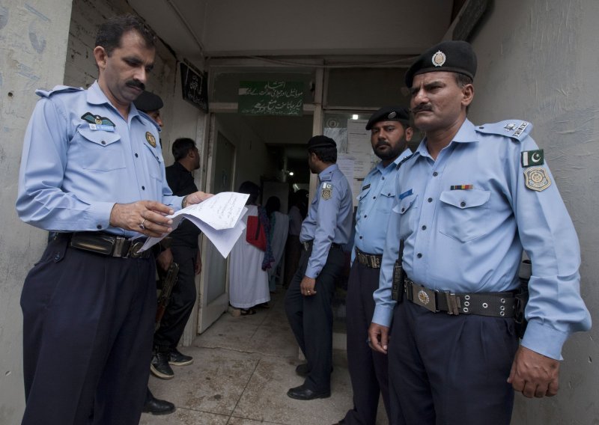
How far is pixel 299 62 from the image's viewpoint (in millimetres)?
3729

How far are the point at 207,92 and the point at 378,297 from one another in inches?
119

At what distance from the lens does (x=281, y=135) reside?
810cm

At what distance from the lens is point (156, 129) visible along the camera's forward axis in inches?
71.5

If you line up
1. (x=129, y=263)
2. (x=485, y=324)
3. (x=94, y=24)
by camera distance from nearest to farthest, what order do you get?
(x=485, y=324) < (x=129, y=263) < (x=94, y=24)

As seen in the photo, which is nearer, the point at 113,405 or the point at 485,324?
the point at 485,324

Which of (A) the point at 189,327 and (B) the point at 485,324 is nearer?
(B) the point at 485,324

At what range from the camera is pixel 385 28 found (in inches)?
132

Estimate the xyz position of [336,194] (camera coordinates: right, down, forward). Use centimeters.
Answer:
(31, -15, 284)

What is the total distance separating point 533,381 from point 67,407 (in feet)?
5.23

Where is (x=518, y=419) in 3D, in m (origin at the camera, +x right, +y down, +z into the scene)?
(1.08, 1.02, 1.69)

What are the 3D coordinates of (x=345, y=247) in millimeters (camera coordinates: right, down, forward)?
(437, 330, 3268)

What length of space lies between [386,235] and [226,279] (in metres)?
3.49

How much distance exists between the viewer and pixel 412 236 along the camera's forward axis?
57.4 inches

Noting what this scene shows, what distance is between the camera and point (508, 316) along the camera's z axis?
1206mm

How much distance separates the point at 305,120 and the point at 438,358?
6.75 meters

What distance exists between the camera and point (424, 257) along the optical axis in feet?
4.46

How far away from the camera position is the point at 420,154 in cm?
161

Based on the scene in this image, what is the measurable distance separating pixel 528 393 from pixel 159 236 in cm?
137

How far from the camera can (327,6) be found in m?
3.42

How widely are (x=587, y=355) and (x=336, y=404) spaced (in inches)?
76.1

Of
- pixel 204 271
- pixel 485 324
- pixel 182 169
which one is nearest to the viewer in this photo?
pixel 485 324

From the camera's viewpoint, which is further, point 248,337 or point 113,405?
point 248,337
